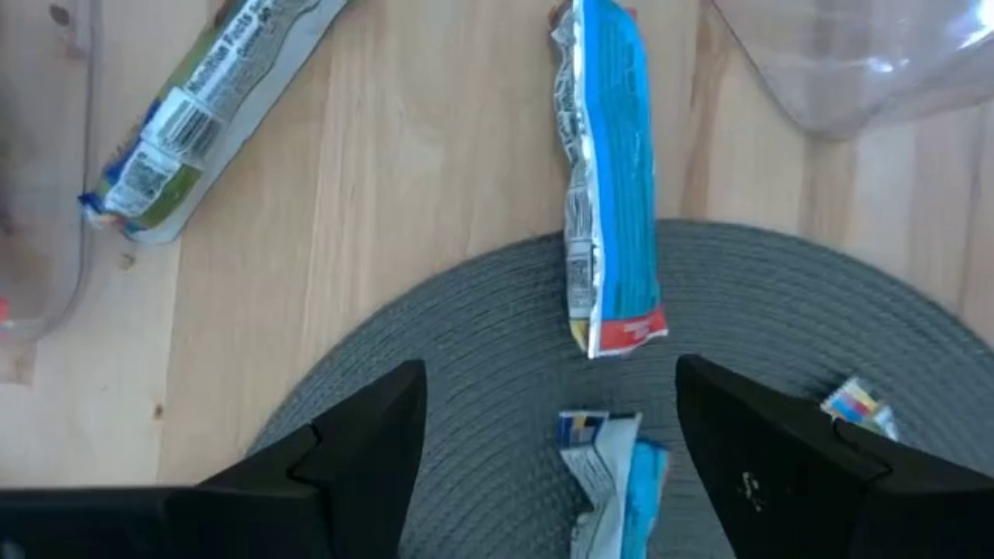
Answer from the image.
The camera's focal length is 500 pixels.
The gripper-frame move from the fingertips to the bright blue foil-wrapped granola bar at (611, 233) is 27 mm to the right, 13 mm up and 70 mm forward.
